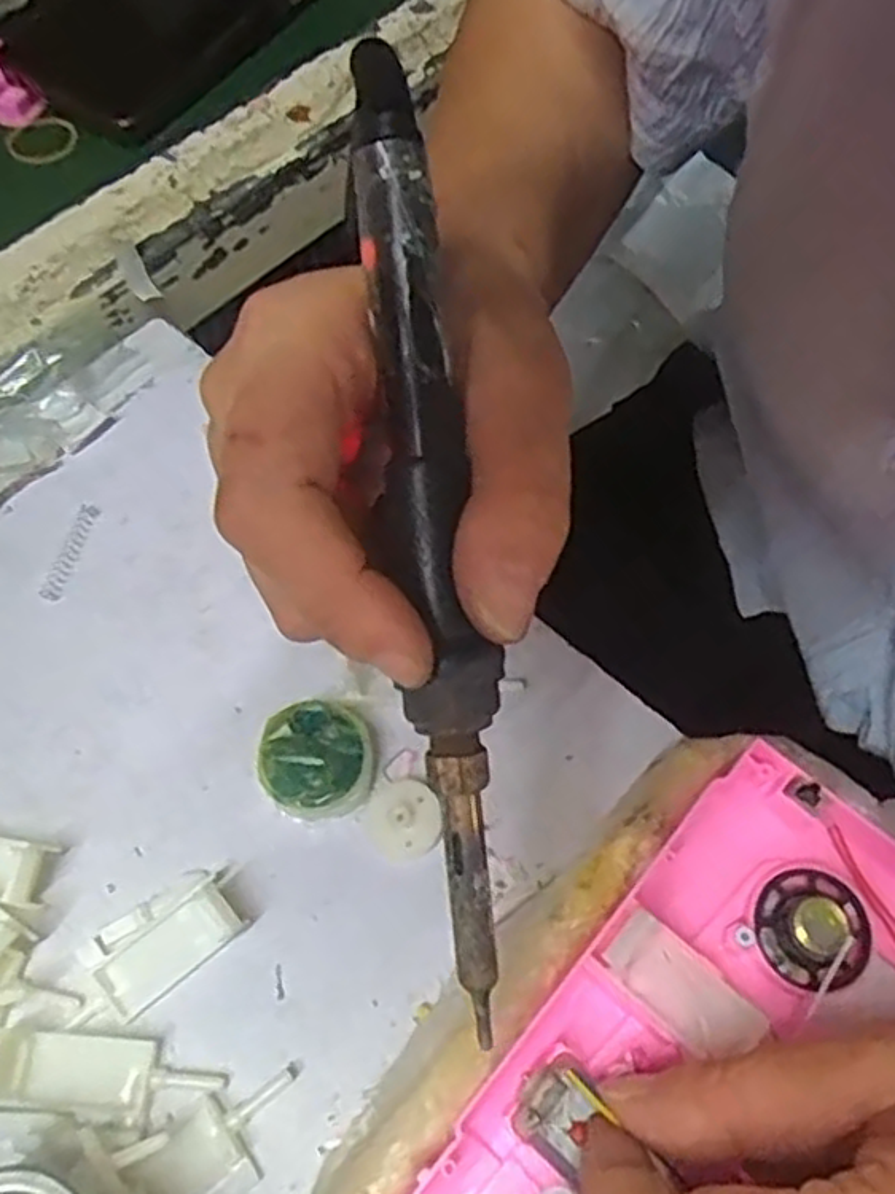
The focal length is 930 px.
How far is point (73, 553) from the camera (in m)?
0.314
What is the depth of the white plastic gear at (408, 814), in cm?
27.4
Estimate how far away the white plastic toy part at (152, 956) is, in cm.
25.3
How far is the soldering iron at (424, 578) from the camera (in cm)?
18.5
